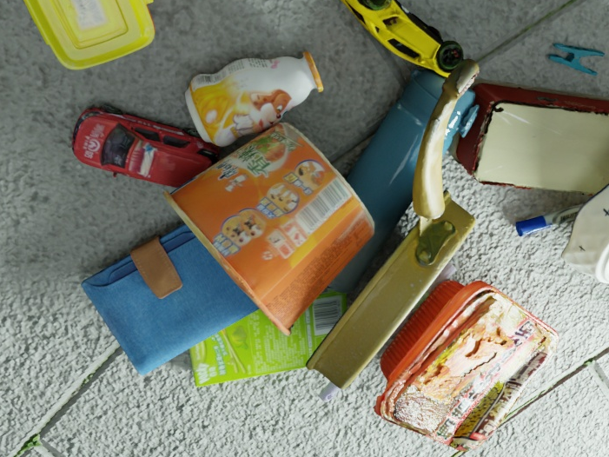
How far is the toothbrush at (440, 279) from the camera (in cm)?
80.3
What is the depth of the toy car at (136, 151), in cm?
66.7
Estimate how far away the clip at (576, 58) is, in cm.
74.8
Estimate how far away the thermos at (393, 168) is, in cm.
72.3
